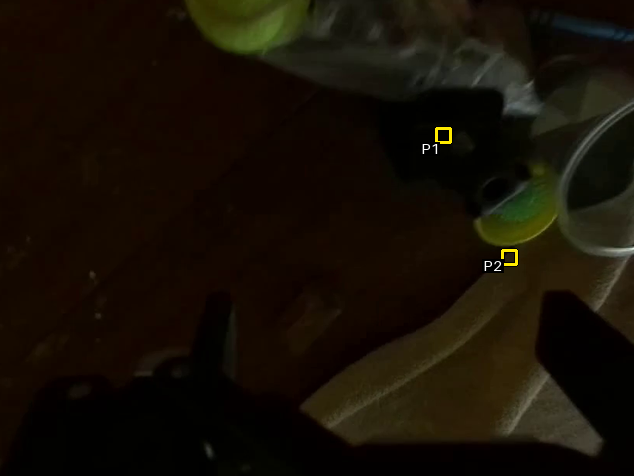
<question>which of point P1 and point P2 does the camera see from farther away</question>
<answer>Point P2.</answer>
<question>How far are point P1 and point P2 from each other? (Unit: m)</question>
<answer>0.187 meters.</answer>
